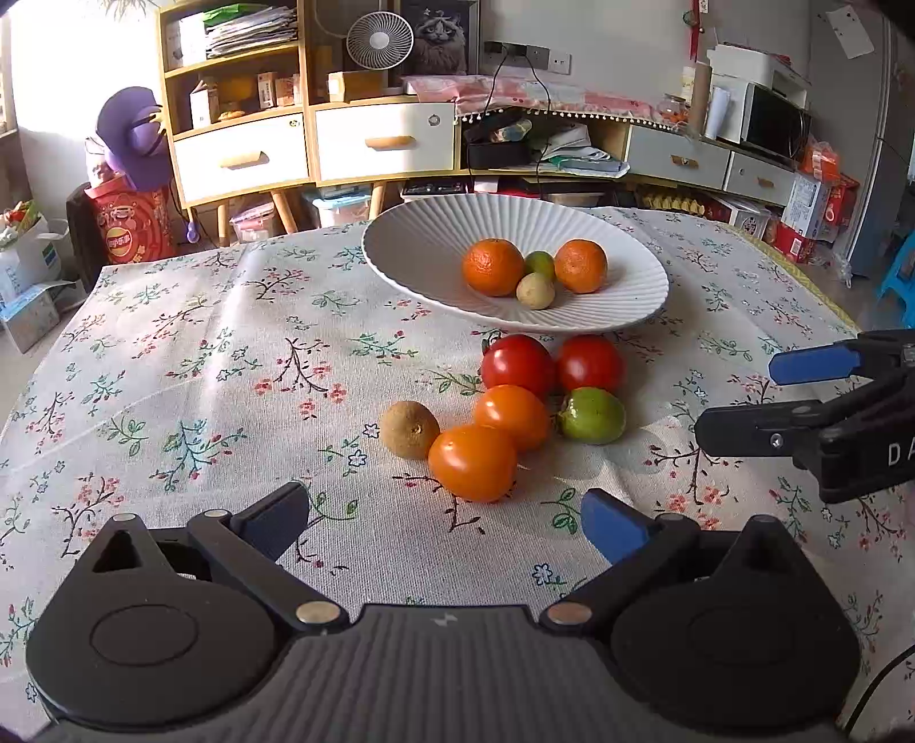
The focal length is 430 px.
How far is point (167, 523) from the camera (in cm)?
15.8
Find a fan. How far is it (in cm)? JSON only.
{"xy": [379, 39], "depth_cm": 83.4}
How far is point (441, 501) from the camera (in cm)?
17.6
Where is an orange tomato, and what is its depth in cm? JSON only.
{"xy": [474, 460], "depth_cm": 16.3}
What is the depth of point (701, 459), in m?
0.183
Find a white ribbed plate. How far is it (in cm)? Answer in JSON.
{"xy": [414, 246], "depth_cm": 28.8}
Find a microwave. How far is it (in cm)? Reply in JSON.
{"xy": [764, 122], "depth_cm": 95.6}
